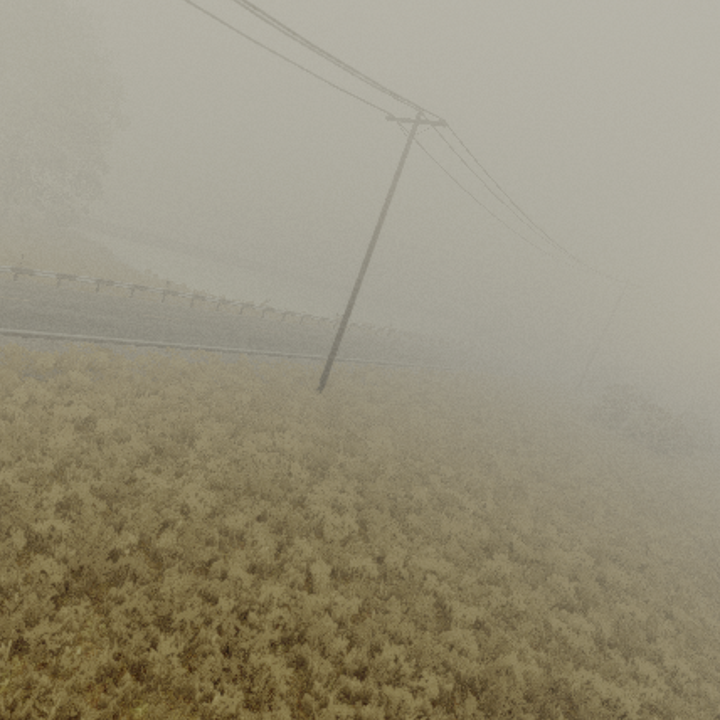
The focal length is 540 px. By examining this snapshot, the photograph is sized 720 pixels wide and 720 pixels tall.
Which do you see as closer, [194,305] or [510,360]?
[194,305]

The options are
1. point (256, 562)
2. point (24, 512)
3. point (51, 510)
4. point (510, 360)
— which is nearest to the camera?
point (24, 512)

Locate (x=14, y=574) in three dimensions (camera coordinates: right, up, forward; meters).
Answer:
(-5.05, -3.11, 7.60)

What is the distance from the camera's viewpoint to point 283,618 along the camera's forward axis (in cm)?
961

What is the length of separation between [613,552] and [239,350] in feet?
54.5

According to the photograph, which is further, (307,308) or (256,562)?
(307,308)

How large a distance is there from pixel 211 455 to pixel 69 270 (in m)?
21.8

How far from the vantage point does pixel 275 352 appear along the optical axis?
27.4 metres

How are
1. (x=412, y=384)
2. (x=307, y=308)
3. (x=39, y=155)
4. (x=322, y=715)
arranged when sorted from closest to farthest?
(x=322, y=715), (x=412, y=384), (x=39, y=155), (x=307, y=308)

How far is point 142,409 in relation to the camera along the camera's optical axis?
48.0 feet

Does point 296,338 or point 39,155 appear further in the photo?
point 39,155

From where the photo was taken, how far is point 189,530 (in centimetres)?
961

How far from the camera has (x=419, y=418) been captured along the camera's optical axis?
24.2 meters

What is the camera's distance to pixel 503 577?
12.9 metres

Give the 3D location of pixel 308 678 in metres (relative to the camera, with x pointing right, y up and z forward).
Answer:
(-0.84, -4.83, 8.53)

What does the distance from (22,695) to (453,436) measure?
18.7 m

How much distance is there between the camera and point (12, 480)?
32.1 feet

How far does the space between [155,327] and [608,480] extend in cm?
2154

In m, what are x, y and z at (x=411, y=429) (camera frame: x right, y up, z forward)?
(2.02, -2.86, 23.23)

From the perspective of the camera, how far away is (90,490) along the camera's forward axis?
34.9 ft

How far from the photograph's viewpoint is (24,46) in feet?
104

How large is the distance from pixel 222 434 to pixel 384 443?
6295 millimetres
